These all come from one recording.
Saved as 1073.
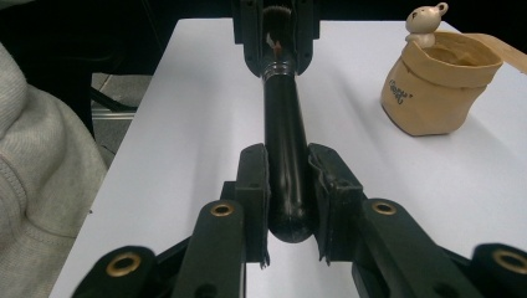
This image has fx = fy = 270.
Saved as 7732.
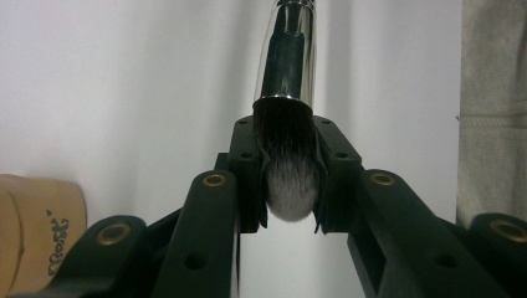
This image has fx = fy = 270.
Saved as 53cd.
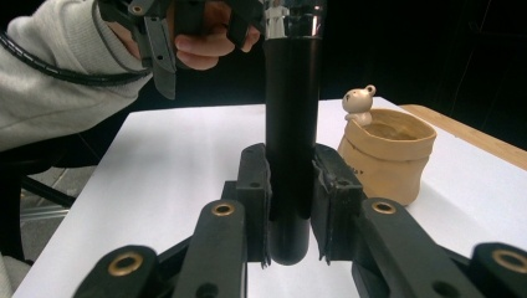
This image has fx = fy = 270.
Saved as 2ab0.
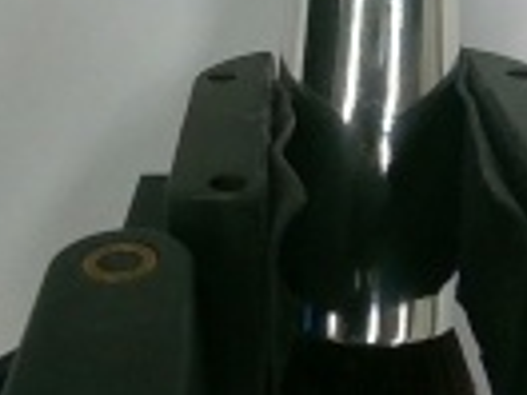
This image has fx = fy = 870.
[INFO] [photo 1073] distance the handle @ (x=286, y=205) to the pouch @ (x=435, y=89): 21.6 cm
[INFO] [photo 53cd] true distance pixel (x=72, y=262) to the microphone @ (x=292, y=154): 20.8 cm
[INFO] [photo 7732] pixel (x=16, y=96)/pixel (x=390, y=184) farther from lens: Pixel (x=16, y=96)
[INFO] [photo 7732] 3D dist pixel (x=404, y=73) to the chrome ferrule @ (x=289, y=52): 15.1 cm
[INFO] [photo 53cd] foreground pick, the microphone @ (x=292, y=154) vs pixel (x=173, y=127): The microphone @ (x=292, y=154)
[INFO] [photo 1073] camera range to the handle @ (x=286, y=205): 8.2 cm
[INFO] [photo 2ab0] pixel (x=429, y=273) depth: 9.4 cm
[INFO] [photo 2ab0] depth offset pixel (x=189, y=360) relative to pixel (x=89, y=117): -5.7 cm
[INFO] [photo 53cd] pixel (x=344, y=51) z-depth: 105.0 cm
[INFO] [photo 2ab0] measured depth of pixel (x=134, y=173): 12.2 cm
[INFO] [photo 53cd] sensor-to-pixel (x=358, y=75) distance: 112.4 cm
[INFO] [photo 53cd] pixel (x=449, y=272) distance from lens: 4.8 cm
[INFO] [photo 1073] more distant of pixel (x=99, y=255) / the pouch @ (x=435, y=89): The pouch @ (x=435, y=89)
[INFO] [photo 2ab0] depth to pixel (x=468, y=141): 9.0 cm
